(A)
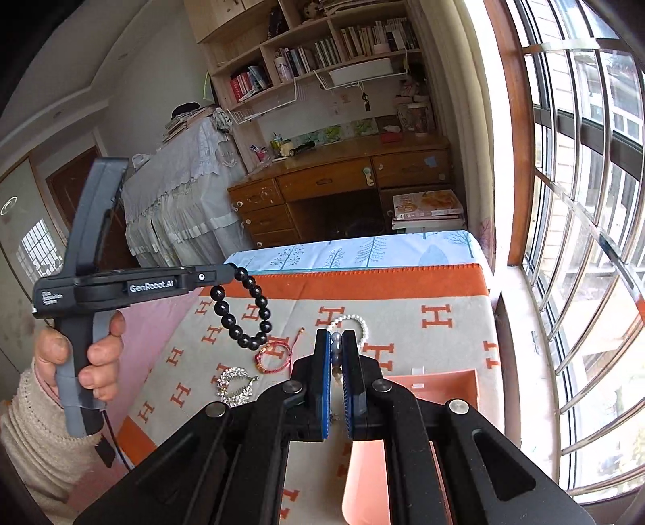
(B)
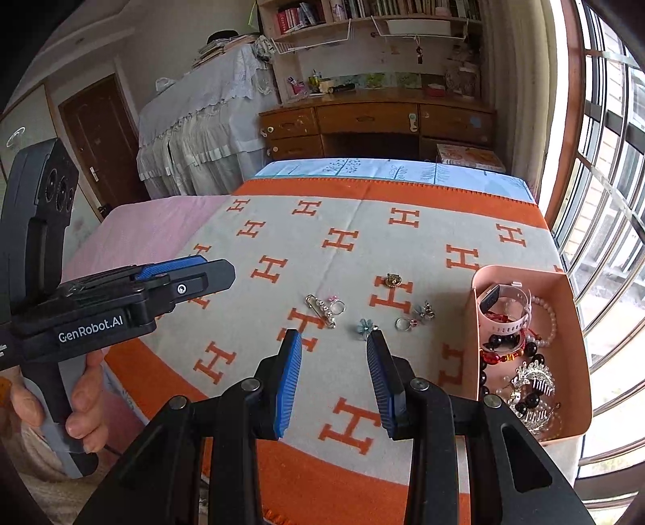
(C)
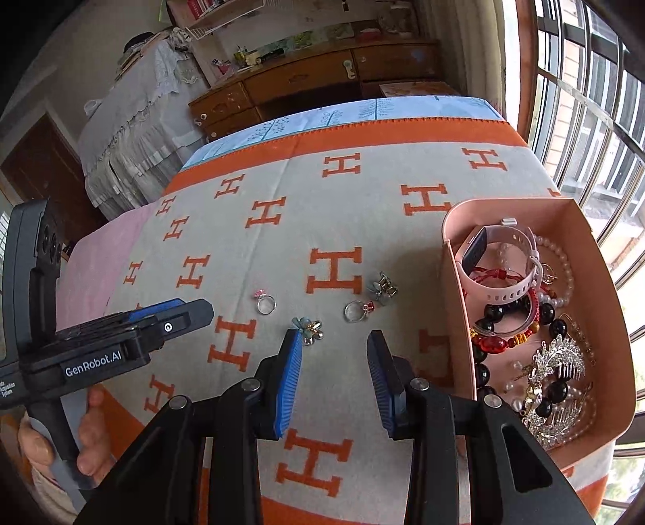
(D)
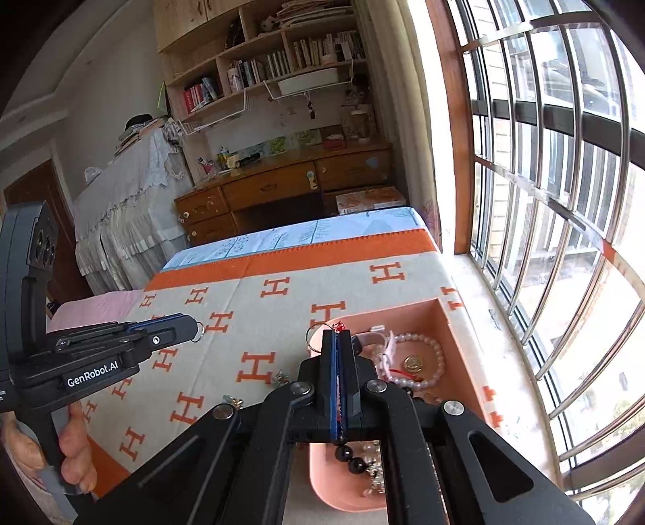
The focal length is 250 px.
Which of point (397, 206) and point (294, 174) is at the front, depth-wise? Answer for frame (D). Point (397, 206)
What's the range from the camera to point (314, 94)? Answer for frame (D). 1279 mm
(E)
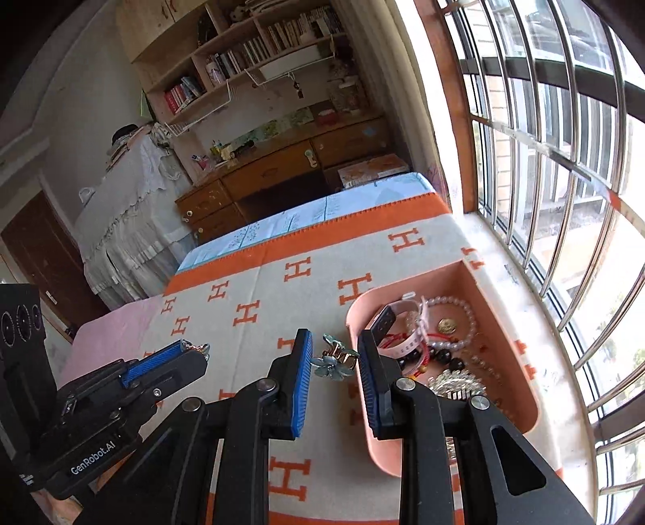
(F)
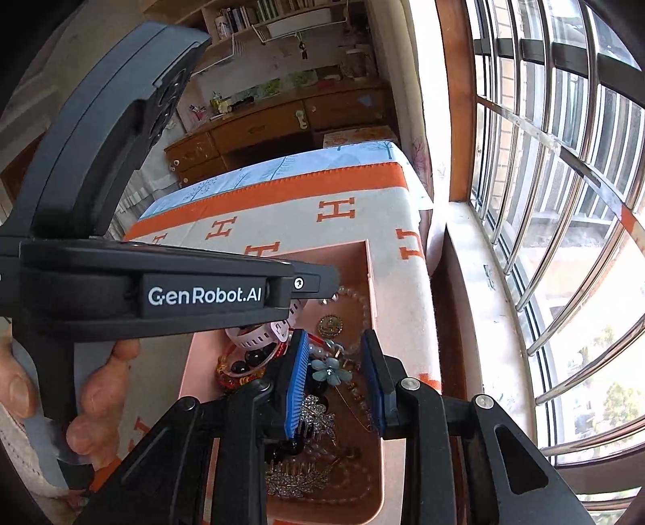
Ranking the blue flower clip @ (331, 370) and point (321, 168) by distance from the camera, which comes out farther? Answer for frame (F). Point (321, 168)
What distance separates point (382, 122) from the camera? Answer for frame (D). 1098 mm
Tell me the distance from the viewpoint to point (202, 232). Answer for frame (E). 1336 mm
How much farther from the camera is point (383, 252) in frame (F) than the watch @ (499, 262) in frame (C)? 71 mm
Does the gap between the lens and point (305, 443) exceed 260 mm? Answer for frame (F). No
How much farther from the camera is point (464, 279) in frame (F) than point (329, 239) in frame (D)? 132 mm
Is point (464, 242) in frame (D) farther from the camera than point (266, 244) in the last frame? Yes
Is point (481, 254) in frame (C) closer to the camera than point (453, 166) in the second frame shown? Yes
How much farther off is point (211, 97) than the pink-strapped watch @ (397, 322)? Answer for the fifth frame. 793 mm
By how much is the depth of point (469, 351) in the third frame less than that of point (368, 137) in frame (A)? 1189 mm
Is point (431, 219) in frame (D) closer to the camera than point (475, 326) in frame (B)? No
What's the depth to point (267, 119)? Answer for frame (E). 1373 mm
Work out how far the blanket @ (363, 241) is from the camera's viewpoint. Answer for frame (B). 349 mm
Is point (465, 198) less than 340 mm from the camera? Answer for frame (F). No
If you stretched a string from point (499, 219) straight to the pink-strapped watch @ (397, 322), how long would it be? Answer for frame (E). 798 mm
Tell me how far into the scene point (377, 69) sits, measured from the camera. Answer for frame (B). 1154 mm
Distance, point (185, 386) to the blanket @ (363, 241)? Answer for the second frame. 305 mm
